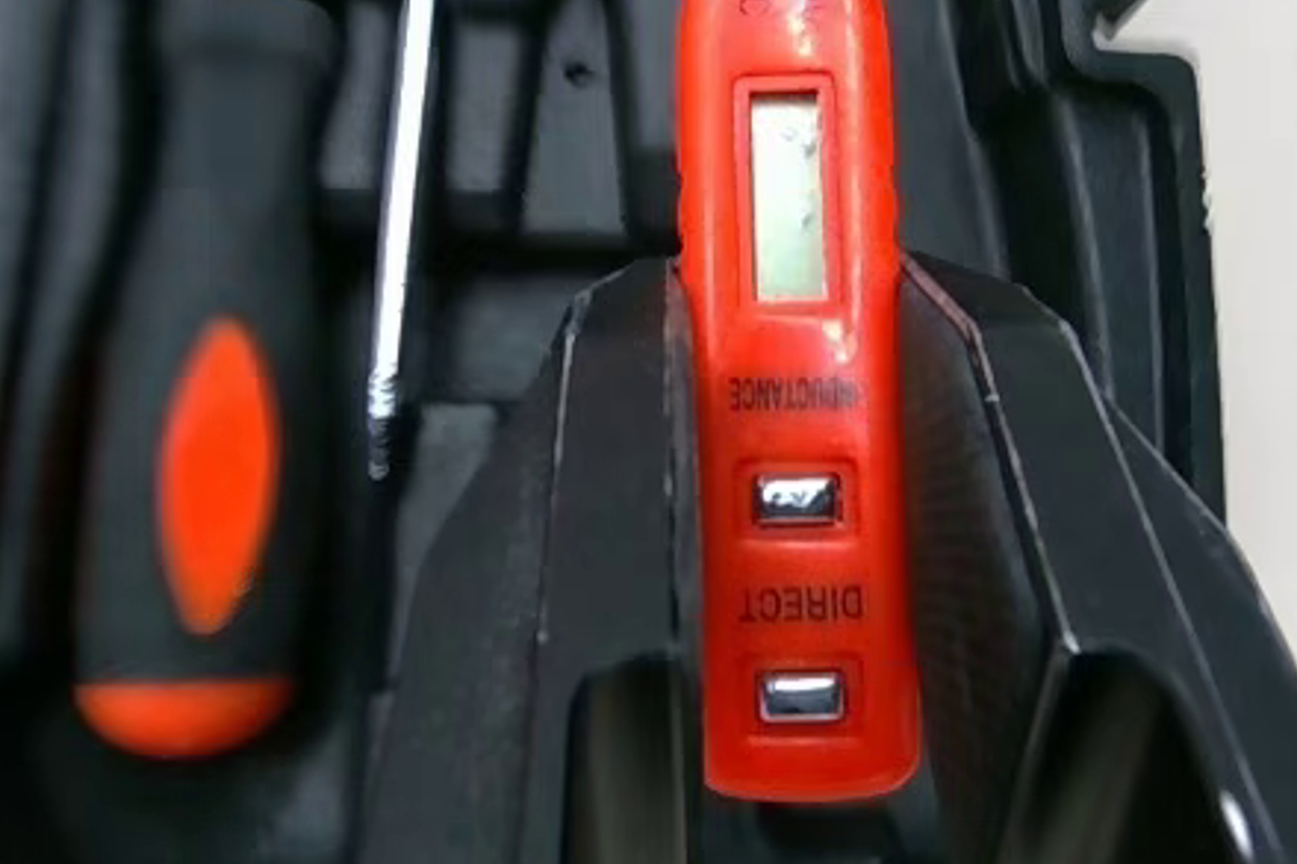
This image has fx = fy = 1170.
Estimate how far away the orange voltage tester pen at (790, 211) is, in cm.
9.1
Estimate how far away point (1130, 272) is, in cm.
14.8
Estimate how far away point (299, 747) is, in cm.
13.2
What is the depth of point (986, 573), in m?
0.065
